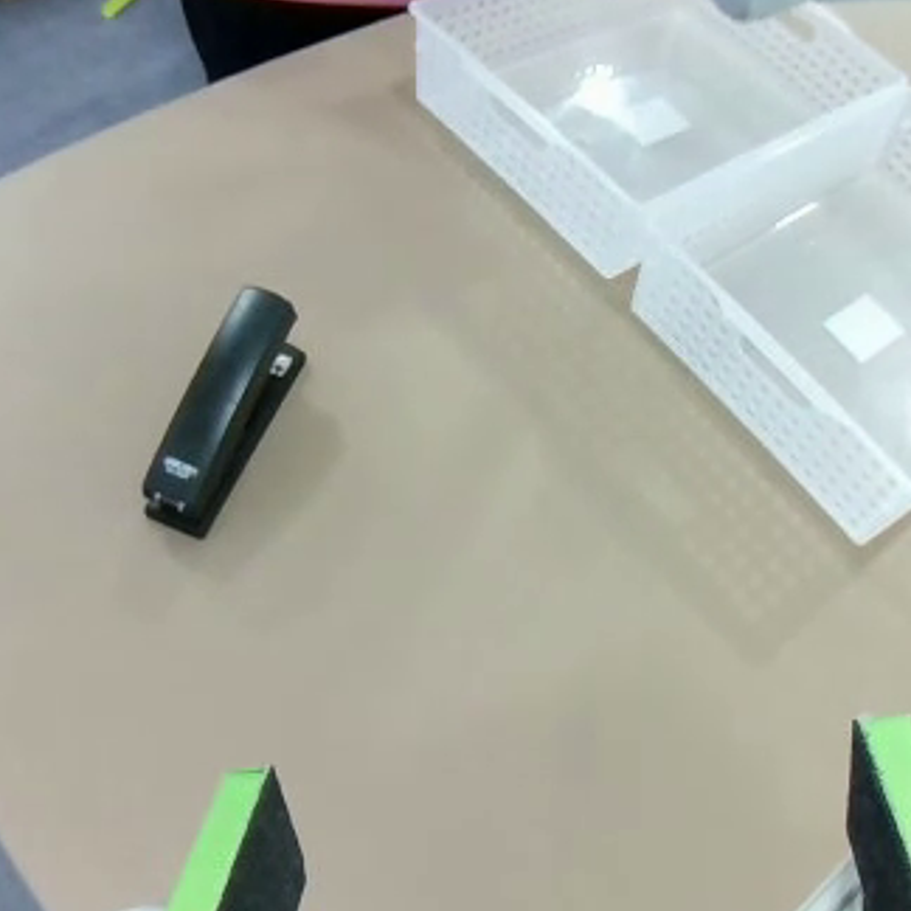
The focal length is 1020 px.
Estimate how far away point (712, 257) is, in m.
0.613
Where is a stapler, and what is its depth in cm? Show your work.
Position in the image: (223, 411)
Endpoints: (165, 523), (285, 300)
Size in pixels = sqrt((285 - 165)**2 + (523 - 300)**2) = 253 px
Actual size ~ 12.0 cm
Distance from the camera = focal length * actual size / size in pixels = 1020 * 12.0 / 253 = 48.4 cm
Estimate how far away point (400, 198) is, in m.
0.607
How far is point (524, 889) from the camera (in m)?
0.422
